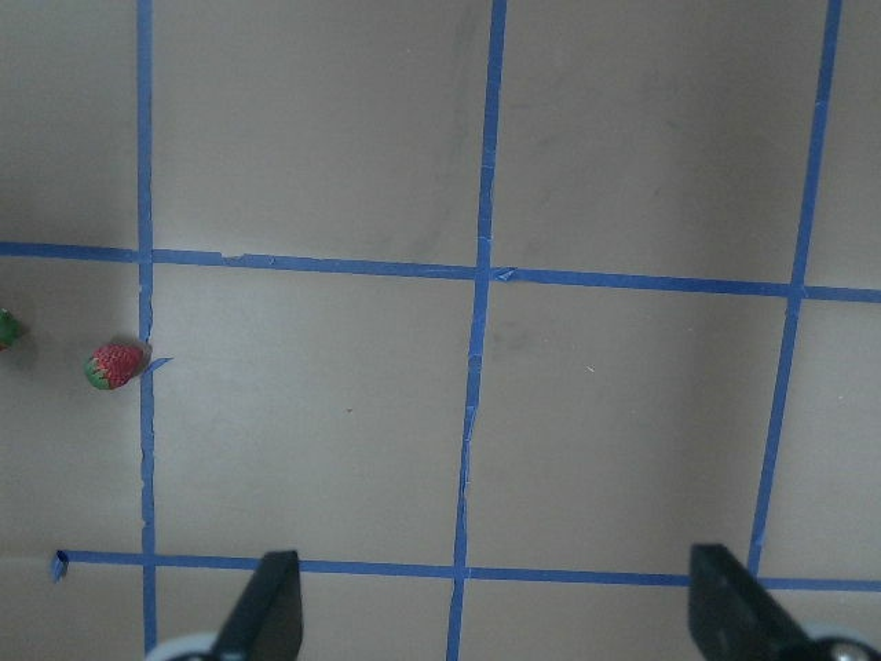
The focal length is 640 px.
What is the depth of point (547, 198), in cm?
46.2
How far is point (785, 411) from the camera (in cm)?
49.2
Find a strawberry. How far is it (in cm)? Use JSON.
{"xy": [114, 364], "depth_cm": 44.7}
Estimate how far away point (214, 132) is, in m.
0.449
